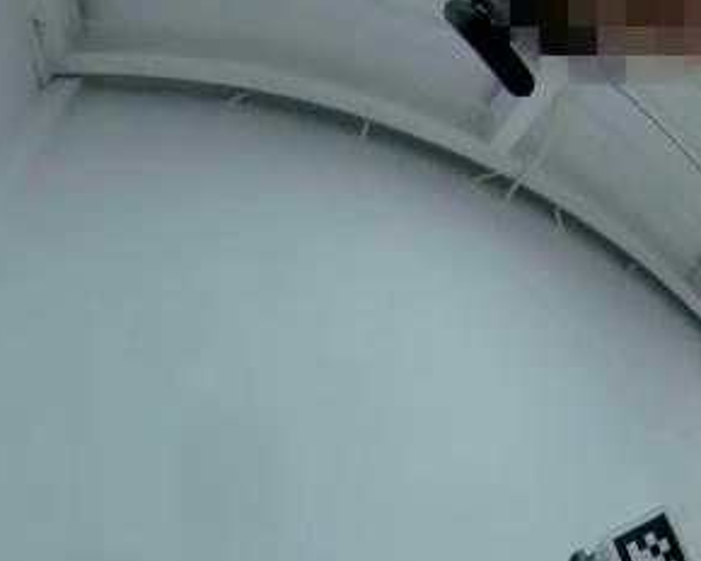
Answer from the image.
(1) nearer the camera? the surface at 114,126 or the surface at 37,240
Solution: The surface at 37,240.
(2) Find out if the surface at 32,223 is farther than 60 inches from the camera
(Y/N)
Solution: N.
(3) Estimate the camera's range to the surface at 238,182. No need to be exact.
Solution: ~53 inches.
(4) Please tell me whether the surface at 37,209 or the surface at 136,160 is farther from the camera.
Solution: The surface at 136,160.
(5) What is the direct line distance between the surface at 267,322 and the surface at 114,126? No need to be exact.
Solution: ~41 inches.
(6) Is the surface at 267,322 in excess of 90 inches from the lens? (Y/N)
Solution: N.
